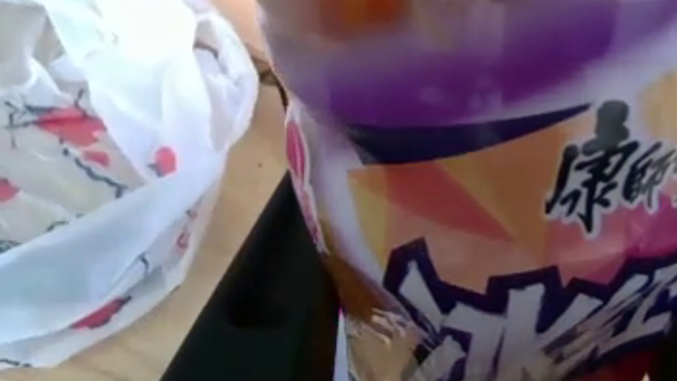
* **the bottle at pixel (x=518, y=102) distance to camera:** 59 mm
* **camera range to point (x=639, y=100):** 59 mm
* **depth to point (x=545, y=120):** 60 mm
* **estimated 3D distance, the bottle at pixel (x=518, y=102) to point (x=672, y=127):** 18 mm
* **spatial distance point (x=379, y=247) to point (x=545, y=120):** 26 mm
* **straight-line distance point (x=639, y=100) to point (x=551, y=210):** 15 mm
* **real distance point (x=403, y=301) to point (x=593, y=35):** 40 mm
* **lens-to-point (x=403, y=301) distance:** 80 mm
